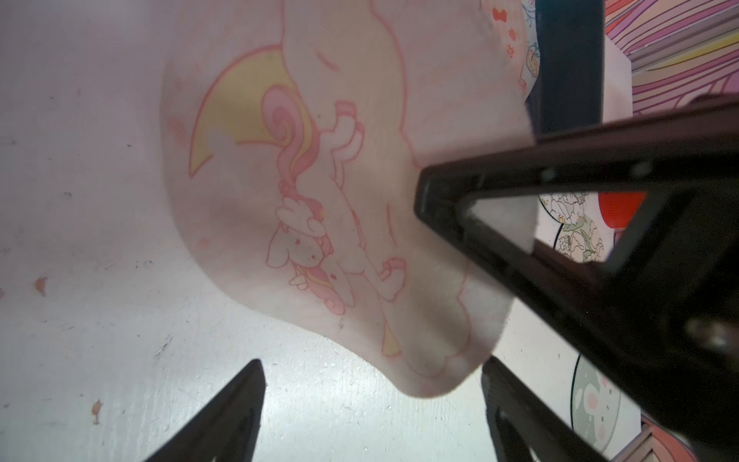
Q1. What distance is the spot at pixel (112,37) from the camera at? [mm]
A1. 136

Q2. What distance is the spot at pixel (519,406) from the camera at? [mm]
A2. 72

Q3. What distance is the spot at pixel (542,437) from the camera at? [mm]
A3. 64

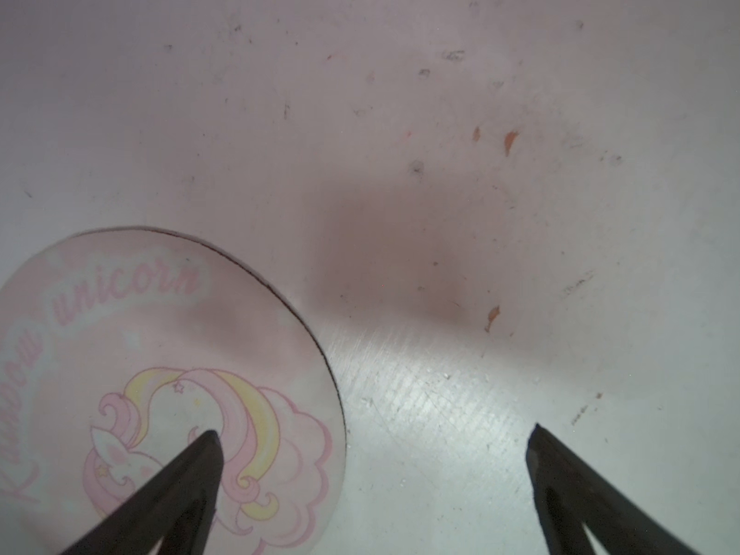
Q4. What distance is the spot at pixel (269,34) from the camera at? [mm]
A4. 112

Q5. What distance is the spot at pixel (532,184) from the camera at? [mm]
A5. 117

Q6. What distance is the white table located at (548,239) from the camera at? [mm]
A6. 120

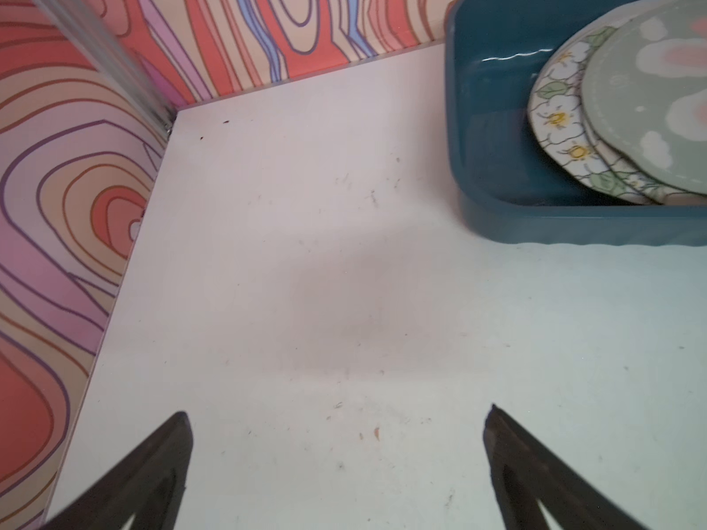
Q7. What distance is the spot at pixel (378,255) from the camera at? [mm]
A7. 281

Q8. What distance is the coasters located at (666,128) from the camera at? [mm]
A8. 236

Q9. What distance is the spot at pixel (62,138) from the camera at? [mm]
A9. 322

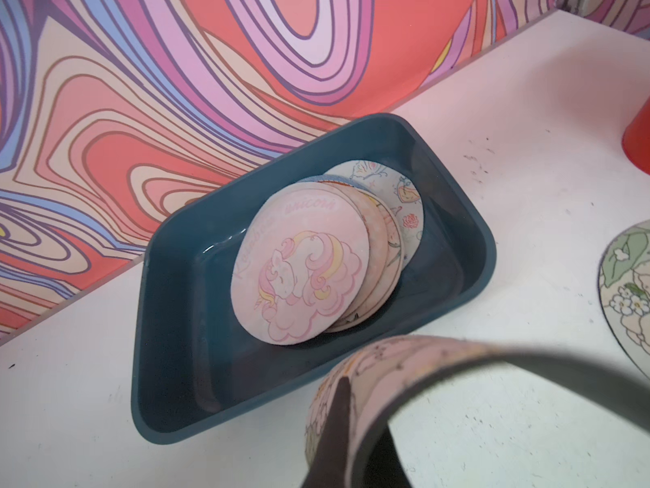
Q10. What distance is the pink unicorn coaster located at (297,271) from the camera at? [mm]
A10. 311

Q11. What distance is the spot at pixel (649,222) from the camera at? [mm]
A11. 237

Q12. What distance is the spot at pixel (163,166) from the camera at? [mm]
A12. 415

